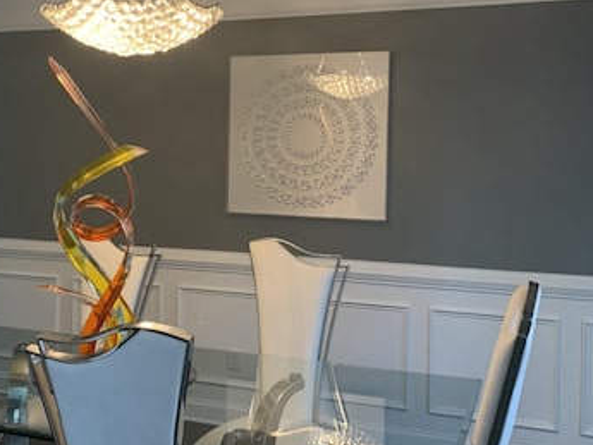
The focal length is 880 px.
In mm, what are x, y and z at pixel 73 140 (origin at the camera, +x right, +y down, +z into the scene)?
(-1291, -476, 4976)

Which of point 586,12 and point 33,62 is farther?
point 33,62

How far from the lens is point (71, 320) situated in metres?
5.00

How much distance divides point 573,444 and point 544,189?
3.86 feet

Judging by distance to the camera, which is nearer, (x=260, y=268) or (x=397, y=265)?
(x=260, y=268)

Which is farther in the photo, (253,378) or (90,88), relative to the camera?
(90,88)

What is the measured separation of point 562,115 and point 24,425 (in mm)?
2813

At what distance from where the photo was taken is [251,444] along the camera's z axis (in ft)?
8.19

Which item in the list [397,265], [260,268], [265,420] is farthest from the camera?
[397,265]

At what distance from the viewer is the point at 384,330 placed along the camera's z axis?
448 centimetres

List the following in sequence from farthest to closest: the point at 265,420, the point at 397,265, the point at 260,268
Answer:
the point at 397,265 → the point at 260,268 → the point at 265,420

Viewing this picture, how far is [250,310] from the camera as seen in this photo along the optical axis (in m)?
4.70

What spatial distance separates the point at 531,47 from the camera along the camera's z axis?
4199mm

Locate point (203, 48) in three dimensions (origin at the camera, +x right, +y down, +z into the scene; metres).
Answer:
(-0.50, -0.93, 4.67)

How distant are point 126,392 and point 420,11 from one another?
9.74ft

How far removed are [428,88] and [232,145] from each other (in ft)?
3.45

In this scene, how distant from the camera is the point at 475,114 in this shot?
429 cm

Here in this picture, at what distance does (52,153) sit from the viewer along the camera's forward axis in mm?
5016

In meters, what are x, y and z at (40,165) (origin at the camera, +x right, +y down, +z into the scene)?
(-1.50, -0.33, 5.05)

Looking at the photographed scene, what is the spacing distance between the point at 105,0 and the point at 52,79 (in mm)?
2181

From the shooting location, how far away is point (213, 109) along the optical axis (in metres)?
4.69

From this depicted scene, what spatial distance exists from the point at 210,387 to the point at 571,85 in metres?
2.26

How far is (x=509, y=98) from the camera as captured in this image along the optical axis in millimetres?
4245
